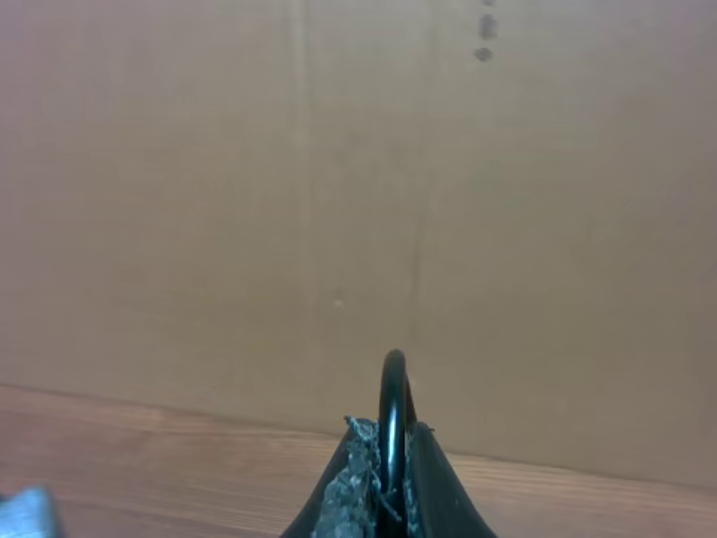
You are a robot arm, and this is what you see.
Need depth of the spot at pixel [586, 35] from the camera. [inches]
16.3

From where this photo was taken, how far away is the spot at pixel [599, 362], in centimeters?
55.6

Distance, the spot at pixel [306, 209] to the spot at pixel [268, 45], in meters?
0.177

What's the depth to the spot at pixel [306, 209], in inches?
22.5

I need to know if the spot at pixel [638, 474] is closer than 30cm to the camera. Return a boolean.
false

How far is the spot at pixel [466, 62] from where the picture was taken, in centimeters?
45.2

